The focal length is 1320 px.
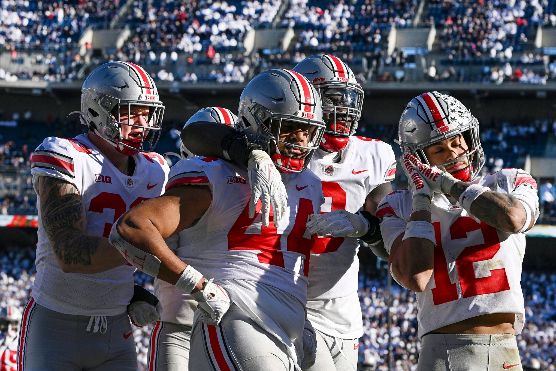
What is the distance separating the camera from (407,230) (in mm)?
6840

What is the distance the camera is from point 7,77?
54.8m

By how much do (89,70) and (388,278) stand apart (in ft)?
98.7

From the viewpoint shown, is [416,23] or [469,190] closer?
[469,190]

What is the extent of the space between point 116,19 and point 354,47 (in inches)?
540

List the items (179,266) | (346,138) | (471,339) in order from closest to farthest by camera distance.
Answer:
(179,266) → (471,339) → (346,138)

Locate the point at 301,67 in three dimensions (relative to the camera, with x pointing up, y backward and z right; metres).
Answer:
(0.79, -8.87, 0.16)

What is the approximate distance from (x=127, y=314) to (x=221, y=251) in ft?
6.81

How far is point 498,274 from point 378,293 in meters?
29.8

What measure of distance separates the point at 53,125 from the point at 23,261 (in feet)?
44.3

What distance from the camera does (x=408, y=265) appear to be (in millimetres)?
6730

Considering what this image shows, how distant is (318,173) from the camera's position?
8297 millimetres

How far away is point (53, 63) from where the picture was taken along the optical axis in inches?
2212

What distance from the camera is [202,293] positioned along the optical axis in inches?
217

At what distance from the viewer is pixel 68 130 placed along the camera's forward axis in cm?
5494

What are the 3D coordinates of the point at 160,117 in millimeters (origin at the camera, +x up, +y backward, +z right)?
(434, -8414, -747)

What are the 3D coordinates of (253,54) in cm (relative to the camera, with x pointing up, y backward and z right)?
(527, -5353, -101)

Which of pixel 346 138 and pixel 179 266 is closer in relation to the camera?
pixel 179 266

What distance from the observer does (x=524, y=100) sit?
5047 cm

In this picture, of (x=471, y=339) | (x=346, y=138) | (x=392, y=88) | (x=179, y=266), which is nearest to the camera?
(x=179, y=266)

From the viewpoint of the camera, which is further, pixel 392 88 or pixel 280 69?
pixel 392 88

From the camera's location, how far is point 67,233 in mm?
6969

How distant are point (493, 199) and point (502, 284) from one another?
1.56 feet
